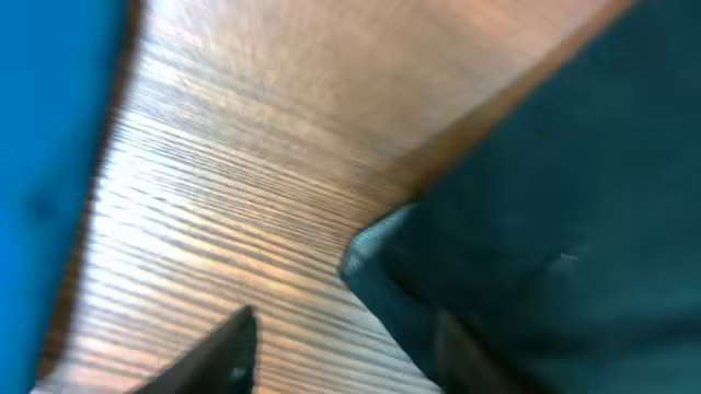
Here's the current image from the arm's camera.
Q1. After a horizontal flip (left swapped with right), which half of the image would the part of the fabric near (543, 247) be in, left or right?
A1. left

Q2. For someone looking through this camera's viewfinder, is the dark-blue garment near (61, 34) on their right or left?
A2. left

